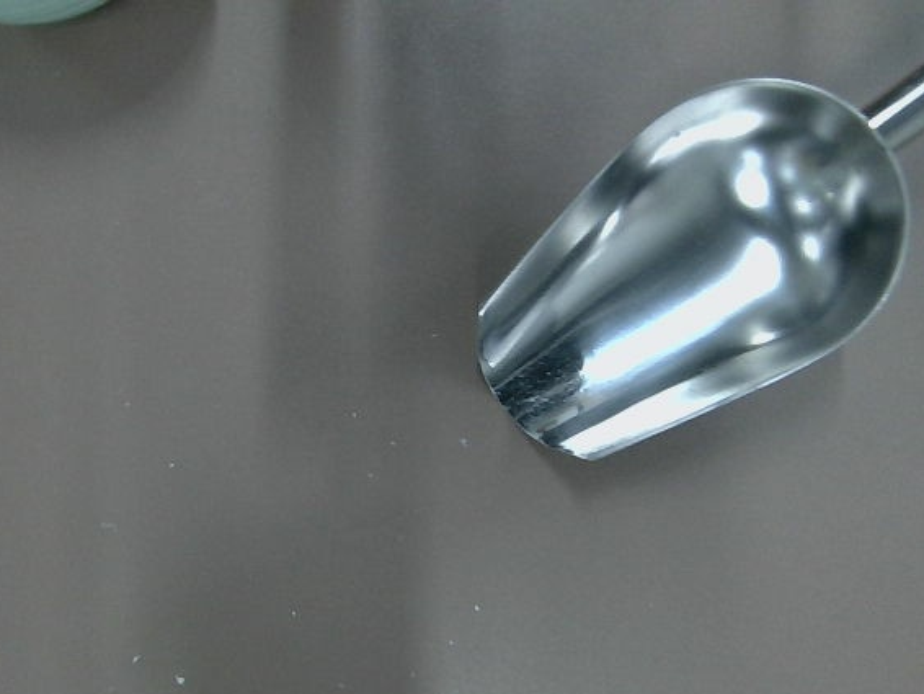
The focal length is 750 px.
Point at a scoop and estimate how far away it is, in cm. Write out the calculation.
Position in the image: (735, 245)
Edge pixels: (656, 120), (784, 376)
Size in pixels = √((784 - 656)² + (376 - 120)²) = 286 px
Physical size ≈ 9.9 cm
Distance from the camera = focal length × physical size / size in pixels = 750 × 9.9 / 286 = 26.0 cm
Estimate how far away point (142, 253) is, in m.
0.305
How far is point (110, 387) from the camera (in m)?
0.302
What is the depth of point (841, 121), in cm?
24.7
